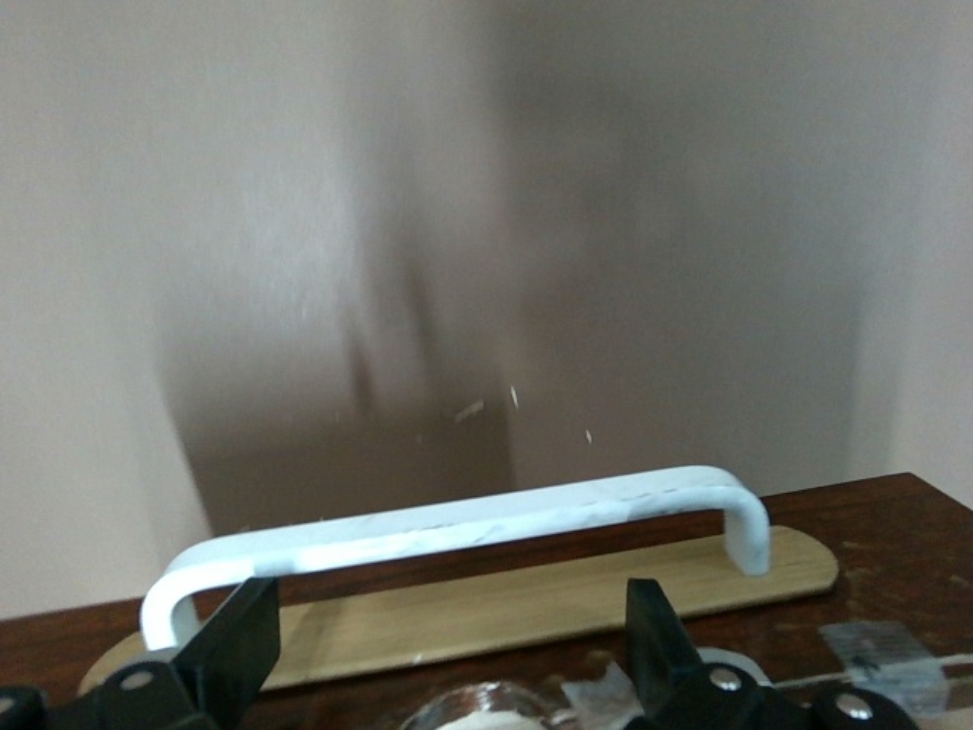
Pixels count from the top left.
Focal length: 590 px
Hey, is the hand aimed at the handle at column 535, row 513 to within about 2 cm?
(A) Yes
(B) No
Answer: B
